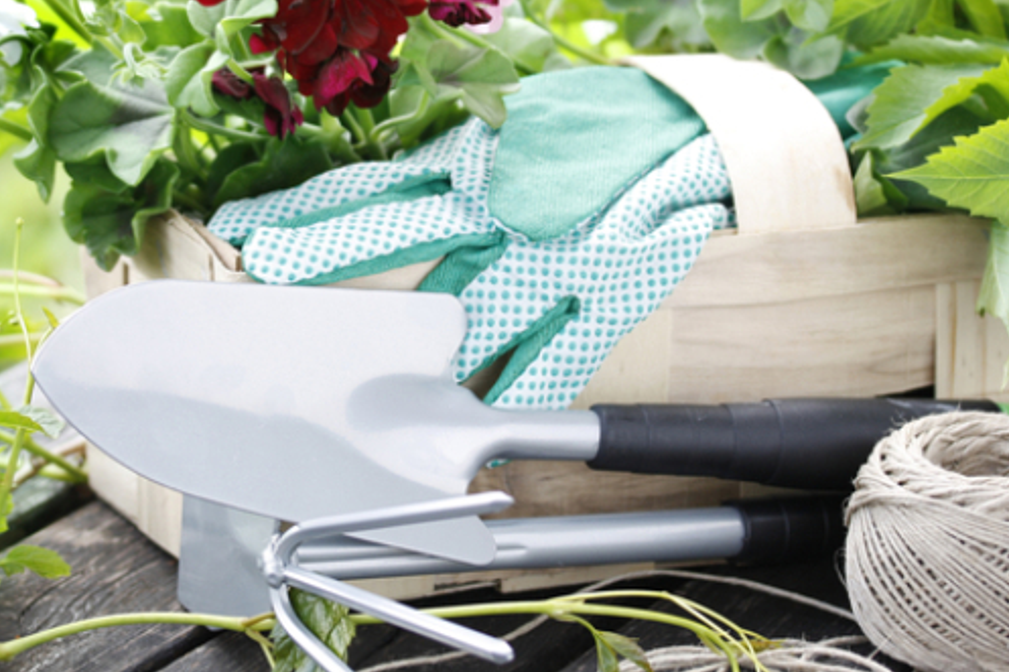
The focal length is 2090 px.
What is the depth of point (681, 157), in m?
0.710
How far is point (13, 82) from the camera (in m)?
0.680
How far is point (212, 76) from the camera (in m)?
0.666
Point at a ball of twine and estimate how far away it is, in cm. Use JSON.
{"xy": [985, 549], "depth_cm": 60.8}
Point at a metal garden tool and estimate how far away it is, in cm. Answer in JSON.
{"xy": [384, 411], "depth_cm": 65.0}
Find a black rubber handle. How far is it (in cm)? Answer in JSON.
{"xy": [760, 435], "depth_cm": 66.5}
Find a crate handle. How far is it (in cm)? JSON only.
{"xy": [766, 141], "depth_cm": 69.7}
